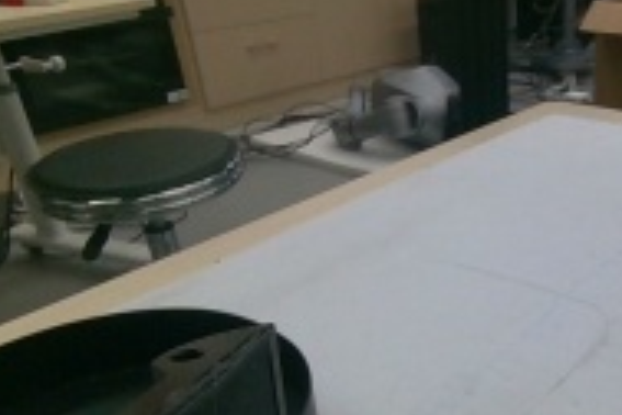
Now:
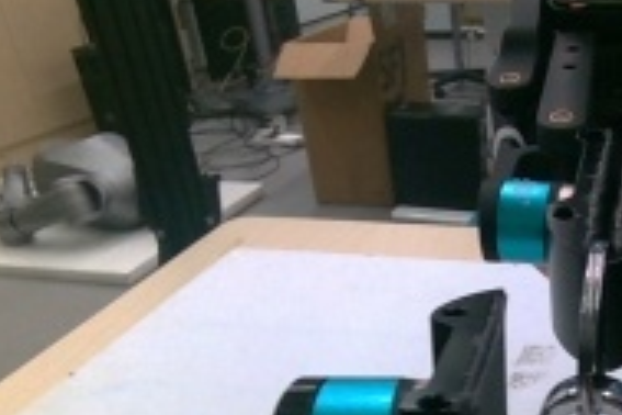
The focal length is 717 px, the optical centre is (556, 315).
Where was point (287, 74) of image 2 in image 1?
[591, 28]
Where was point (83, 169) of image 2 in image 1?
[410, 93]
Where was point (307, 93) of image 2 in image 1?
[605, 50]
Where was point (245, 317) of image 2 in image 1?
[563, 154]
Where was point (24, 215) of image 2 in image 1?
[359, 125]
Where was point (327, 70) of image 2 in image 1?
out of view
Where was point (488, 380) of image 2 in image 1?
on the gripper
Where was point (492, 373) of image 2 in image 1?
on the gripper
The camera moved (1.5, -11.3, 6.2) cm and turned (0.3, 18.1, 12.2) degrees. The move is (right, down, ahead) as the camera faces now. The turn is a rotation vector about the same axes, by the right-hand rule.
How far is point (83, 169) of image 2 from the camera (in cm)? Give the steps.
Match in image 1: (410, 93)
Lens distortion: small
Corrected for the turn = (410, 93) rotated by (-0.3, -18.1, -12.2) degrees = (98, 134)
Disparity in y = 134 − 169 = -35 px
Pixels from centre = 134 − 315 = -181 px
Depth = (focal length × move down − pixels from centre × move ahead) / disparity = (717 × (-11.3) − (-181) × 6.2) / (-35) = (-8102.1 − (-1122.2)) / (-35) = -6979.9 / (-35) = 199.4 cm
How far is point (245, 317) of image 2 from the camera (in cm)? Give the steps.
Match in image 1: (563, 154)
Lens distortion: small
Corrected for the turn = (563, 154) rotated by (-0.3, -18.1, -12.2) degrees = (294, 176)
Disparity in y = 176 − 317 = -141 px
Pixels from centre = 176 − 315 = -139 px
Depth = (focal length × move down − pixels from centre × move ahead) / disparity = (717 × (-11.3) − (-139) × 6.2) / (-141) = (-8102.1 − (-861.8)) / (-141) = -7240.3 / (-141) = 51.3 cm
